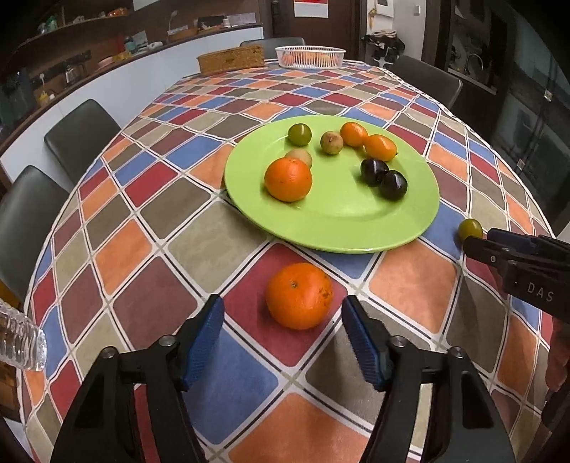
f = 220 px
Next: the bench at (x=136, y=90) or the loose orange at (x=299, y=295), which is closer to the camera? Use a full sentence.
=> Out of the bench at (x=136, y=90) and the loose orange at (x=299, y=295), closest to the camera is the loose orange.
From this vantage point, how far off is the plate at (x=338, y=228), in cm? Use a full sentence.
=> The plate at (x=338, y=228) has a depth from the camera of 15.9 centimetres.
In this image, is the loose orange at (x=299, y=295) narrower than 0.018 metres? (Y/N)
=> N
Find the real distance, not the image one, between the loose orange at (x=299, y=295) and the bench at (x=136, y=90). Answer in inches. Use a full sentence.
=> The loose orange at (x=299, y=295) and the bench at (x=136, y=90) are 64.7 inches apart.
